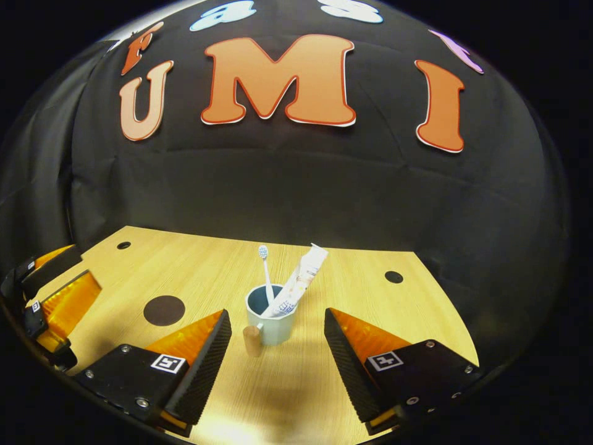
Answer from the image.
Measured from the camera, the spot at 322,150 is 40 centimeters away.
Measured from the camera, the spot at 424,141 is 34 centimeters away.
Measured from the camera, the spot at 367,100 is 32 centimeters away.
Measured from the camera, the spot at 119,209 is 57 centimeters away.
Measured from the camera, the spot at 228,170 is 45 centimeters away.
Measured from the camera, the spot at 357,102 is 33 centimeters away.
